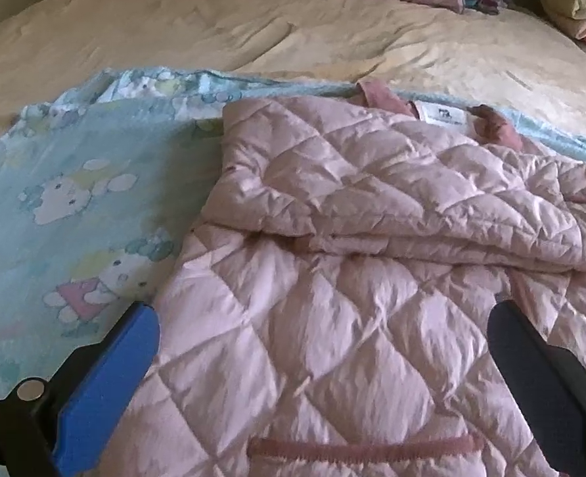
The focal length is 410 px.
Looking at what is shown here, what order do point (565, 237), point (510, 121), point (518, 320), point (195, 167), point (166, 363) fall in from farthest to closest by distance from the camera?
point (510, 121), point (195, 167), point (565, 237), point (166, 363), point (518, 320)

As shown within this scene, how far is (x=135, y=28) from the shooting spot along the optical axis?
0.78 m

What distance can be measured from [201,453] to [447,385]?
6.43 inches

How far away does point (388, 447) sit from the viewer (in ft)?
0.71

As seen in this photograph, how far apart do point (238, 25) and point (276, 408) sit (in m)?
0.81

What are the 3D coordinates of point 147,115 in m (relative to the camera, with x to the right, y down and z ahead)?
(-0.192, -0.155, 0.485)

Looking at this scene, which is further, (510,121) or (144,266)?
(510,121)

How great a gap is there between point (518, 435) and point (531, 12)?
1.97 m

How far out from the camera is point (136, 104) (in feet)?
1.61

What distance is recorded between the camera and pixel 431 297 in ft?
1.00

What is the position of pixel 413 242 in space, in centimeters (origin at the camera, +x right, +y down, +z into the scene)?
(9.9, 0.4, 32.4)

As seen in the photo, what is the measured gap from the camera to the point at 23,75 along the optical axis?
59.0 centimetres

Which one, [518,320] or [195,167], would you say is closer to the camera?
[518,320]

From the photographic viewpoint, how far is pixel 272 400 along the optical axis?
0.24 metres

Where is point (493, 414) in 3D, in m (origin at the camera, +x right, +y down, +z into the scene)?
(0.132, 0.123, 0.231)

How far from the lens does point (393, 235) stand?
32.2 centimetres

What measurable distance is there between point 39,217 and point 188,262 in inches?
7.80

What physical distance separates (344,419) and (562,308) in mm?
225

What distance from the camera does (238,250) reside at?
0.32 metres

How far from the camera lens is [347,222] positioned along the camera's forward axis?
0.31 meters

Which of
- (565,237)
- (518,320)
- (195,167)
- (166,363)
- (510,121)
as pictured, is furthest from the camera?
(510,121)

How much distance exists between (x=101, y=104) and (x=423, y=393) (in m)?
0.51

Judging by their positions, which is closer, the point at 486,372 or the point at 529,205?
the point at 486,372
